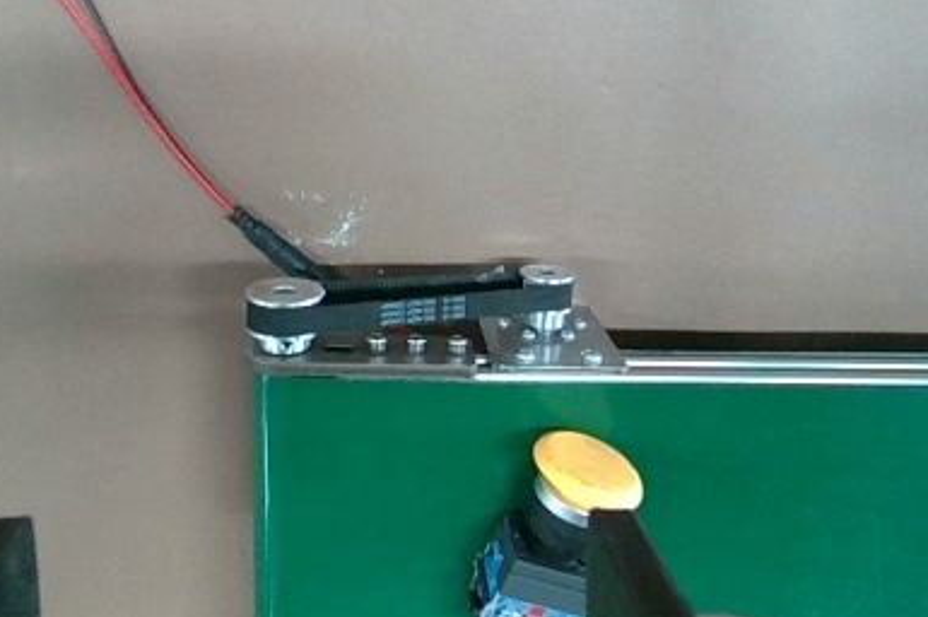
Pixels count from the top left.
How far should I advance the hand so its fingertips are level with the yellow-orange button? approximately 15.2 centimetres
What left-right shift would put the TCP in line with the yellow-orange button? 8.4 centimetres to the right
